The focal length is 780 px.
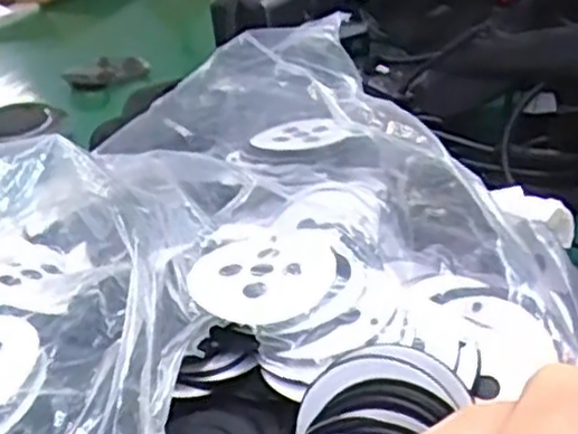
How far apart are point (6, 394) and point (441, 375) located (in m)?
0.158

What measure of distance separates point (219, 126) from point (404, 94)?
6.85 inches

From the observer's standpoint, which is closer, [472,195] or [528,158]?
[472,195]

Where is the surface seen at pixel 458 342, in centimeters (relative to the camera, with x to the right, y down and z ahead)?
(6.7, 5.0, 30.7)

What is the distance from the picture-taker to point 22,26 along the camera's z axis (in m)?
1.177

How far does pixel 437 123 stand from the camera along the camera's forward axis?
55.9cm

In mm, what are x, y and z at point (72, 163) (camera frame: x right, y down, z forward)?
(-101, -25, 367)

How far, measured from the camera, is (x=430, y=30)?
0.791m

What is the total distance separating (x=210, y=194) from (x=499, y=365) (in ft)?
0.541

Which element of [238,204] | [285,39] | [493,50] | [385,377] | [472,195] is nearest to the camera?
[385,377]

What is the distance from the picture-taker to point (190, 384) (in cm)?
31.2

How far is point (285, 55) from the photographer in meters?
0.497

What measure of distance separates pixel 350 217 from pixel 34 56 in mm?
957

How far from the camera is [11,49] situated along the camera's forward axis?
1179 millimetres

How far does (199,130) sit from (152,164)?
0.097m

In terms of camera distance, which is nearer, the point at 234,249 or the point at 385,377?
the point at 385,377

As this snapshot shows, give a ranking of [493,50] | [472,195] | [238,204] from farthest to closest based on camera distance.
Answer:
[493,50] → [238,204] → [472,195]

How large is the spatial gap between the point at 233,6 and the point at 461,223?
0.301 meters

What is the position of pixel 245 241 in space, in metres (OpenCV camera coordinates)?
(-0.020, 0.011, 0.360)

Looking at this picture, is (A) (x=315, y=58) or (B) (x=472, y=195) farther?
(A) (x=315, y=58)

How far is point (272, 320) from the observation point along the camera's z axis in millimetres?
308

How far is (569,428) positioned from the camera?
0.416 feet

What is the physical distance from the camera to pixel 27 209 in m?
0.355
